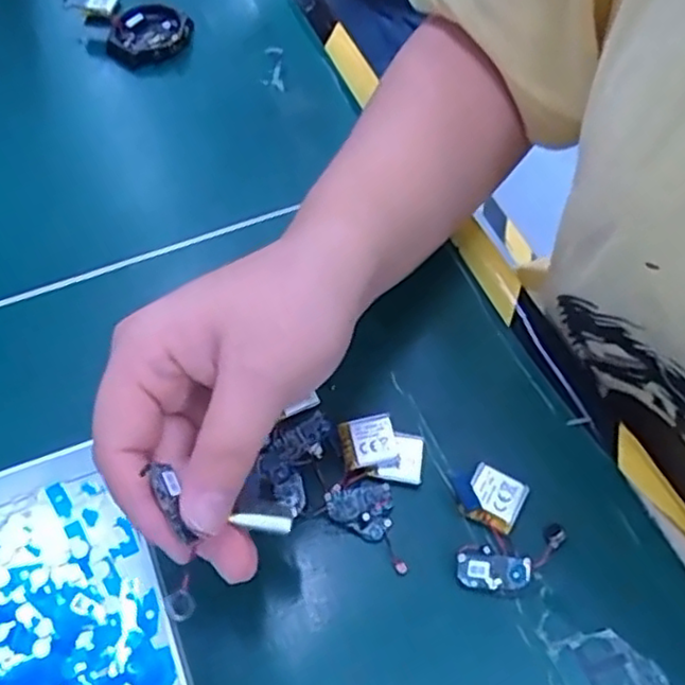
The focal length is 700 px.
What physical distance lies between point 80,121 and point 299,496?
300 mm

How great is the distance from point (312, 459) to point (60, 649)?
123mm

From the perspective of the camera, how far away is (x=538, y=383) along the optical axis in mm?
334

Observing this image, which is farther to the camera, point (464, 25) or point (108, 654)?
point (464, 25)

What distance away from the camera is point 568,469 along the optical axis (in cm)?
30.9

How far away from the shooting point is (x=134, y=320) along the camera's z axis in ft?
0.762

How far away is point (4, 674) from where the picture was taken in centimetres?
25.7

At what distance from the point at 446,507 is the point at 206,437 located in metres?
0.124

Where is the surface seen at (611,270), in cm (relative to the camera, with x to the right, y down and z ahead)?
(9.9, -2.7, 27.4)

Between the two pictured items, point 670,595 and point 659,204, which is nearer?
point 659,204

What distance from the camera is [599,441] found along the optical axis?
0.317 meters

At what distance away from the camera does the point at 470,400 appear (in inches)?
12.93

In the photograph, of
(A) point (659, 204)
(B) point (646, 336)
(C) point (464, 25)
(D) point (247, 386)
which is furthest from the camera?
(C) point (464, 25)

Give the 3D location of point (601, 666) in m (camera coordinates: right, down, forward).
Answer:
(0.094, 0.119, 0.274)

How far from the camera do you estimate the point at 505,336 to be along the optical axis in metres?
0.346

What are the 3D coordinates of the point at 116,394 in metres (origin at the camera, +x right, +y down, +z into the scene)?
(-0.073, 0.017, 0.220)

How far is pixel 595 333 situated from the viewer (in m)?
0.302

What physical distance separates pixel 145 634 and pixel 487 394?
17.8 centimetres

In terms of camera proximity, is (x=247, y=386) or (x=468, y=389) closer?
(x=247, y=386)

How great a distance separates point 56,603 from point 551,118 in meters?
0.299

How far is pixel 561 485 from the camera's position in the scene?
0.305m

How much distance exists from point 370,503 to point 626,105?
6.94 inches

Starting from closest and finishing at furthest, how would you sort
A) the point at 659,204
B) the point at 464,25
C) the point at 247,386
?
the point at 247,386 → the point at 659,204 → the point at 464,25
